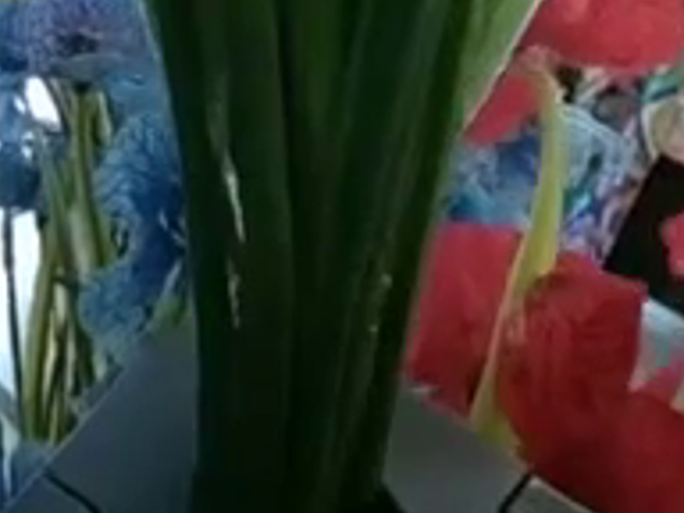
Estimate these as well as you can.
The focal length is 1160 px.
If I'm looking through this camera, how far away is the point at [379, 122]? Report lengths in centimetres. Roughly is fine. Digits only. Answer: 8
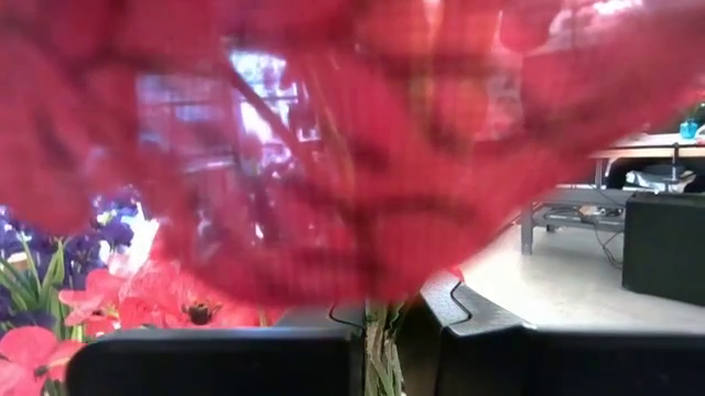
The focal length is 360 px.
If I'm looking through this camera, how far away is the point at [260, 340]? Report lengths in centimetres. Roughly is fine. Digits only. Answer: 4
